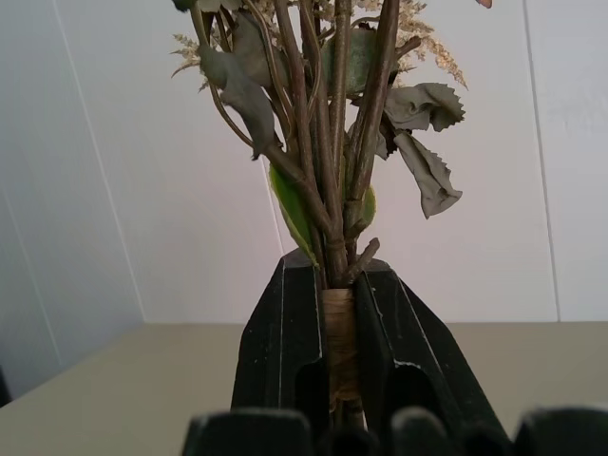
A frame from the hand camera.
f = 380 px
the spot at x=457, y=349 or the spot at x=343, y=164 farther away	spot at x=343, y=164
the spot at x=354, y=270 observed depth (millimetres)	85
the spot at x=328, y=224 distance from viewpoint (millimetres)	85
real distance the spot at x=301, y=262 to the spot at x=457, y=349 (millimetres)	38
